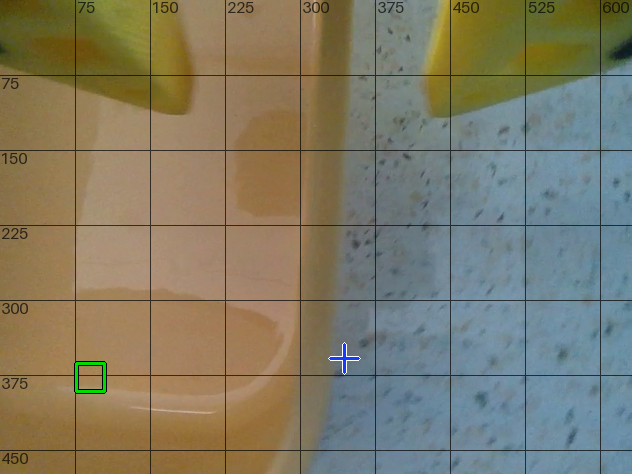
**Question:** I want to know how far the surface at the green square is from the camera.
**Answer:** 5.3 inches.

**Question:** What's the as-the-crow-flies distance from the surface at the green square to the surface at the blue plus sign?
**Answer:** 3.5 inches.

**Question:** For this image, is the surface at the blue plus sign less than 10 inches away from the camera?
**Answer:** Yes.

